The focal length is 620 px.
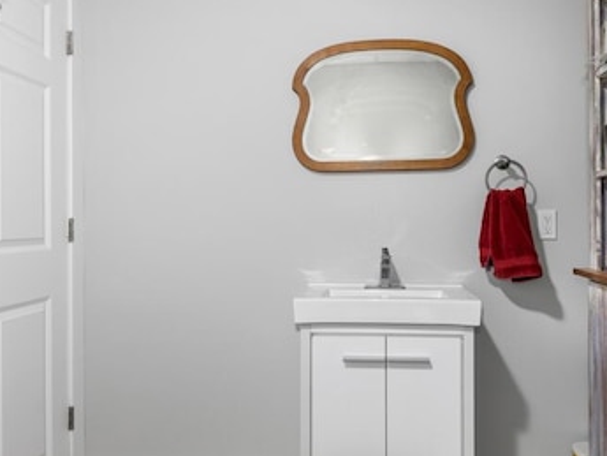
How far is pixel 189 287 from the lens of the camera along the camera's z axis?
2.49 metres

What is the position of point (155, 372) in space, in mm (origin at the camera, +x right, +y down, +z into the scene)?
(-583, 574, 2515)

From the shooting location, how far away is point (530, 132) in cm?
231

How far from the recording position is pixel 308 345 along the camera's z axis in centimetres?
200

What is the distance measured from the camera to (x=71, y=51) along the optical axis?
2456 mm

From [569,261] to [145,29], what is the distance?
188cm

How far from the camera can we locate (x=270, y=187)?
2.45 m

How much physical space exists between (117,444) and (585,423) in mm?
1829

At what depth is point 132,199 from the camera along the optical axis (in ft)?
8.26

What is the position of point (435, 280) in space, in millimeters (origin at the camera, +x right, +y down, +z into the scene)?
(510, 203, 2365)

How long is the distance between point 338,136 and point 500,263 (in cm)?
77

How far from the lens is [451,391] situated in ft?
6.38

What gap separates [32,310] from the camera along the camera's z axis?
2.22m

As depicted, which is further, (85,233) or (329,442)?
(85,233)

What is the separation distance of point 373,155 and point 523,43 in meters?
0.71

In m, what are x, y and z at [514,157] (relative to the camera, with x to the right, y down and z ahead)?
(0.80, -0.27, 2.32)

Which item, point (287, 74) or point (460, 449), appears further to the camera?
point (287, 74)

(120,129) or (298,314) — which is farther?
(120,129)

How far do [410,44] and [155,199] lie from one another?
1165 mm

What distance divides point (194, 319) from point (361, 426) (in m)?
0.85

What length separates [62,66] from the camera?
2406 millimetres
